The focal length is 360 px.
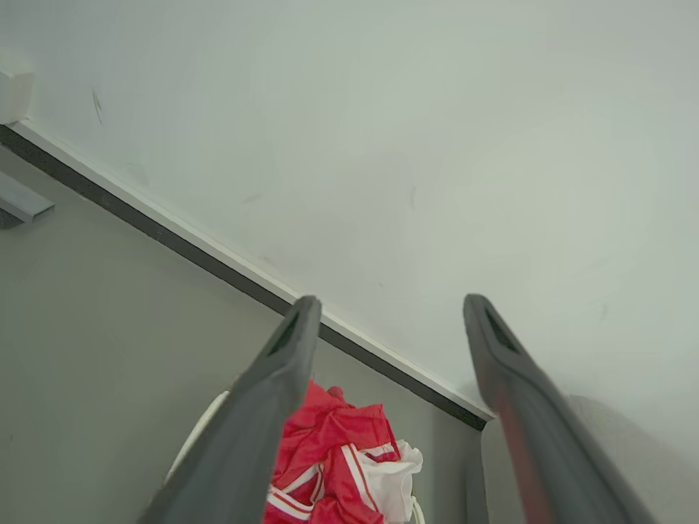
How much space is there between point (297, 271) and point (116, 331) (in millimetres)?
302

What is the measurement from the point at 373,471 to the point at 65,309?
19.47 inches

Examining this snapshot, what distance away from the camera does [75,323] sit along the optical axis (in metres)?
0.53

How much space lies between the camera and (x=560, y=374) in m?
0.72

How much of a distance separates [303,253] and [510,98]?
1.379 ft

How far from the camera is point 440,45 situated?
1.514 feet

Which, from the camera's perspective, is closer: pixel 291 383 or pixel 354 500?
pixel 291 383

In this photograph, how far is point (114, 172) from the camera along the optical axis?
655mm

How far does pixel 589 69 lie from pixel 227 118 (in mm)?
517

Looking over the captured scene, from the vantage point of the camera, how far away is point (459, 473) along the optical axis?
0.74m

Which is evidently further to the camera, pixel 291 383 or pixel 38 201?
pixel 38 201

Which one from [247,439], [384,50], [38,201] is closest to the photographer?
[247,439]

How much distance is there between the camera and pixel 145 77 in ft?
1.82

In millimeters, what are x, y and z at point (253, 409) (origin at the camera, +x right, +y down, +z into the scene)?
(-19, 29, 70)

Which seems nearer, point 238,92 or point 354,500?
point 354,500

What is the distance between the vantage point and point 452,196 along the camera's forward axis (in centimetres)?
56.4

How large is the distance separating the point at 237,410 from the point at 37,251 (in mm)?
677

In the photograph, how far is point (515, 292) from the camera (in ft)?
2.09

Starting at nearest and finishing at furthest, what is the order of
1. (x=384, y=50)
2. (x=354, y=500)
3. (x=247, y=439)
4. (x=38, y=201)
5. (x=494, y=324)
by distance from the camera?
(x=247, y=439)
(x=494, y=324)
(x=354, y=500)
(x=384, y=50)
(x=38, y=201)

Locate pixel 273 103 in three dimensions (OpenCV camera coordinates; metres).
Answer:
(-0.110, -0.233, 0.543)

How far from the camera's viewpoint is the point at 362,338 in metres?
0.75

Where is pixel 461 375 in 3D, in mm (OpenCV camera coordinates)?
(257, 258, 776)

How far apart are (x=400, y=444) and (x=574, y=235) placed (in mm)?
437
